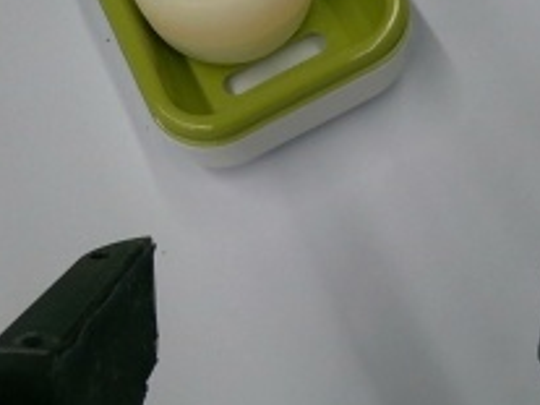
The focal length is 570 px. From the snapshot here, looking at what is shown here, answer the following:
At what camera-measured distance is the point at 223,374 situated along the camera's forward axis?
7.62 inches

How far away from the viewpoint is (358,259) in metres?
0.20

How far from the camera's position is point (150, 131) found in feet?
0.75

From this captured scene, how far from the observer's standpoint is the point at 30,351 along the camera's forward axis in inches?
2.52

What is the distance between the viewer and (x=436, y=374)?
182 mm

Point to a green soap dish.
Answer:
[356, 40]

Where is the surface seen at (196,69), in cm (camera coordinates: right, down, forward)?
(-2.8, -5.1, 22.1)

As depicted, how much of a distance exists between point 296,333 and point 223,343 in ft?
0.09

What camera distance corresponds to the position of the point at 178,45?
0.674ft

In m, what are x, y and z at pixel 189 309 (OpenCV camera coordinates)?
(-0.029, 0.038, 0.203)

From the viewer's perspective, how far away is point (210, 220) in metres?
0.21

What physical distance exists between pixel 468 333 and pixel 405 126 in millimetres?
78

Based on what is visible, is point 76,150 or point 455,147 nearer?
point 455,147

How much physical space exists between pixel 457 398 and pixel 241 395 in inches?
2.82

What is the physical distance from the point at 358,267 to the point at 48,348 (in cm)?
14.4

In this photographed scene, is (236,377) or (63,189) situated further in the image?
(63,189)

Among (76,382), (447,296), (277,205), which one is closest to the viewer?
(76,382)

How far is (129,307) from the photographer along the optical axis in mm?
84
